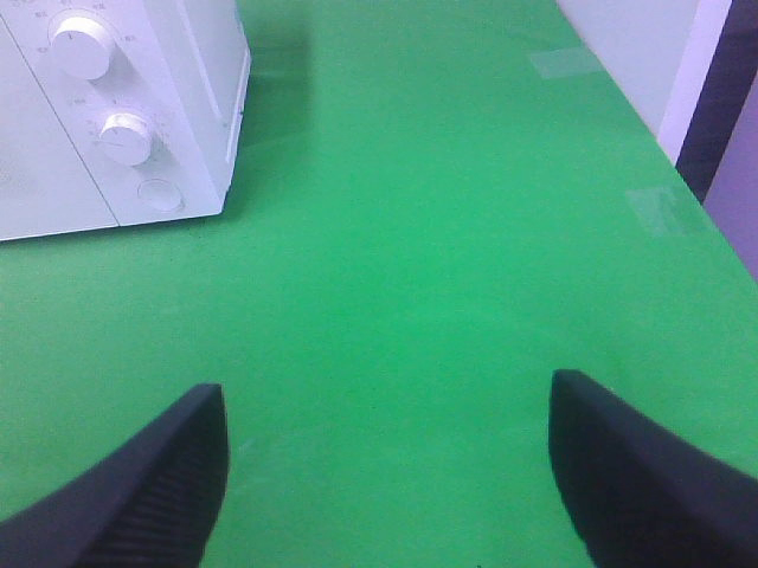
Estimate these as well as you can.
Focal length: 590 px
Along the gripper frame's vertical axis, how far is the white microwave located at (122, 91) from where the gripper points? [centimeters] Count up as positive.
+3.4
Along the approach direction, how far is the round button located at (159, 194) past the fingertips? [centimeters]
39.5
Determine the axial distance between the fingertips and the white microwave located at (122, 91). [centimeters]
35.4
how far do the fingers have to go forward to get to the white knob located at (83, 46)
[centimeters]
32.0
Find the gripper displacement, left-right and up-down in the camera view, that aligns it with the white knob located at (83, 46). [centimeters] Count left and up as positive.
(+18.7, +6.5)
